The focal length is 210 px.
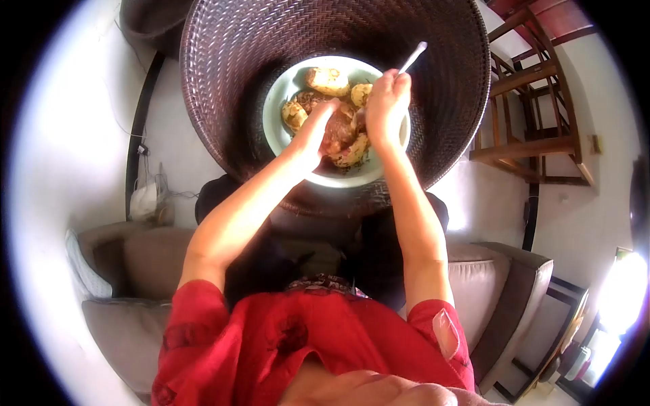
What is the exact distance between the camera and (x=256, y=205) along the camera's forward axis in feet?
1.00

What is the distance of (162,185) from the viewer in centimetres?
72.4

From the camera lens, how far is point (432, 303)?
0.820ft

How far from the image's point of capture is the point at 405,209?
32.1cm

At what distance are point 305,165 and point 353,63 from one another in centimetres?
27.2

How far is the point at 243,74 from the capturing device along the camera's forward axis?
1.171 ft

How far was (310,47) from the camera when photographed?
1.410 feet

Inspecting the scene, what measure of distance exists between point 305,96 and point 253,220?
28.2 centimetres

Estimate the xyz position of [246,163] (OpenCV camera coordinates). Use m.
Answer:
(-0.178, -0.091, 0.411)

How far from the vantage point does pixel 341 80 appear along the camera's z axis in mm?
376

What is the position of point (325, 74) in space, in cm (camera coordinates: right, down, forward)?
(-0.9, -26.2, 35.3)

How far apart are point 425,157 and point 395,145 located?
9.35 inches

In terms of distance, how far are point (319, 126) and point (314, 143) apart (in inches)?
1.11

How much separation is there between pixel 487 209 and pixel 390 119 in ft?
3.58

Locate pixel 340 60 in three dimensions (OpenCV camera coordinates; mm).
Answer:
(23, -314, 365)

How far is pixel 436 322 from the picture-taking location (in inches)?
8.28

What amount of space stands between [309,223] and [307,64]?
0.59 metres

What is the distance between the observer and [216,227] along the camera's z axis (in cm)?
28.3
